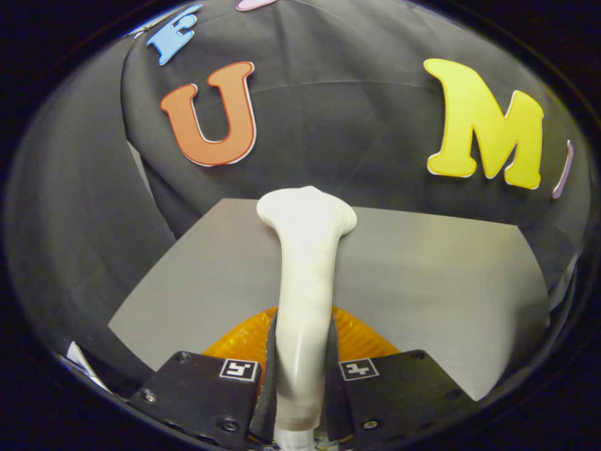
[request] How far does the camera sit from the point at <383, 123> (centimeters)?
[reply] 29.9 cm
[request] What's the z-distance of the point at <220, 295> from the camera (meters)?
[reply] 0.140 m
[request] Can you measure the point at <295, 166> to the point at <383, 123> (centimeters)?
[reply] 20.5 cm
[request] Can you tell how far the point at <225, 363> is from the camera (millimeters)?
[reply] 61 mm
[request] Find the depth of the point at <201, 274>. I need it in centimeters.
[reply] 15.8 cm
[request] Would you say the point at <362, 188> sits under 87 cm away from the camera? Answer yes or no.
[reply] yes
